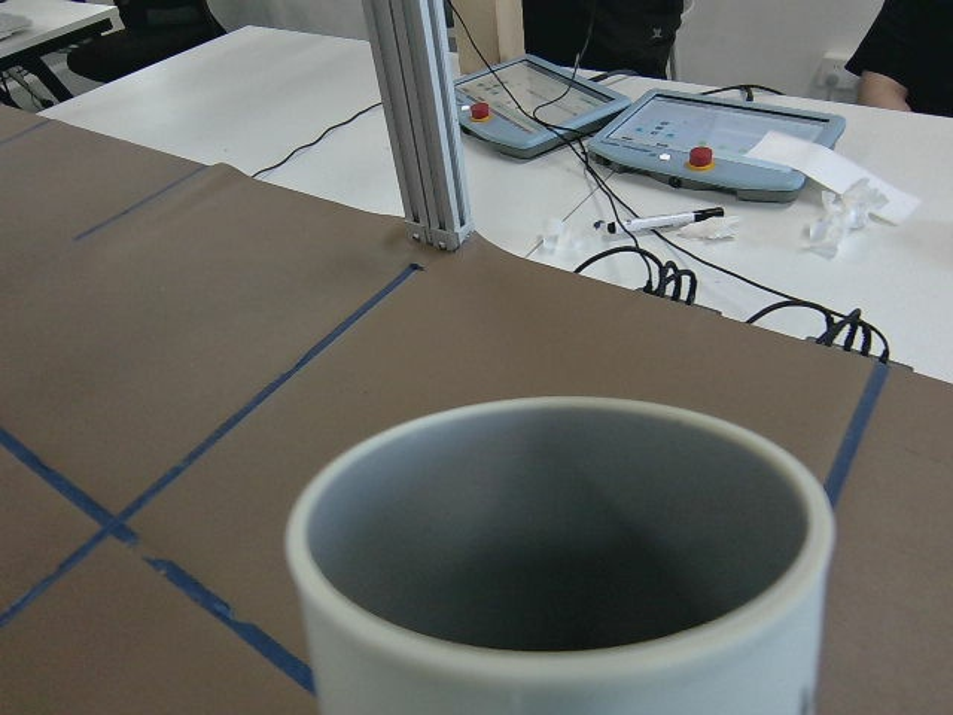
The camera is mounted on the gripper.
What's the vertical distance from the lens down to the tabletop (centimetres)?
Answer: 37.5
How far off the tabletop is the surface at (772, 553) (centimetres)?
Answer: 26.0
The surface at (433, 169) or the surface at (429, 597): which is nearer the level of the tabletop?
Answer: surface at (433, 169)
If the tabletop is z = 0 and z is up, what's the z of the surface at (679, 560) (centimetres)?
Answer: 24.7
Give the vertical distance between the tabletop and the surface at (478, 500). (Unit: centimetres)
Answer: 25.5
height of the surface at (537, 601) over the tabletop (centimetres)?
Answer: 23.3
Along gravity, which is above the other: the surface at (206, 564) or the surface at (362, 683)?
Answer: surface at (362, 683)
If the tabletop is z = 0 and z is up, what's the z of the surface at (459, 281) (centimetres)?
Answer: 0.0
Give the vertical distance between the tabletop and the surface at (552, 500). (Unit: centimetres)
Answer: 25.2
